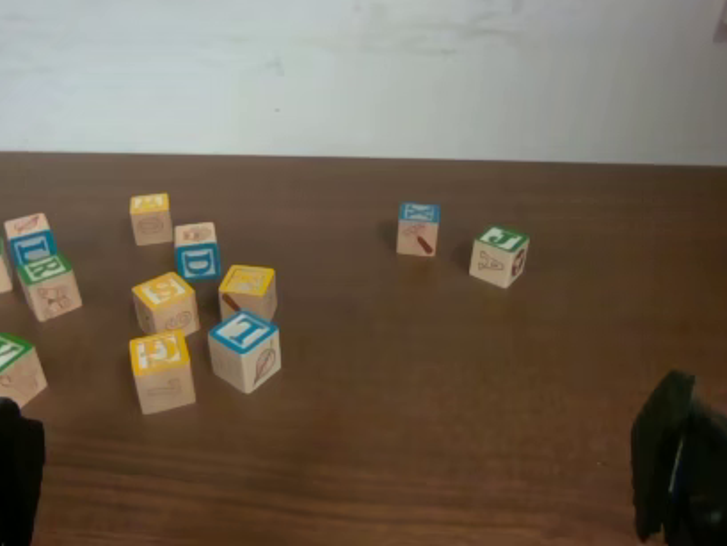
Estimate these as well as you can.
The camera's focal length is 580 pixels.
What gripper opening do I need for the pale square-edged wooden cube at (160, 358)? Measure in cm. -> 3.0 centimeters
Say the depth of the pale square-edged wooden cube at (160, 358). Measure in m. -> 0.314 meters
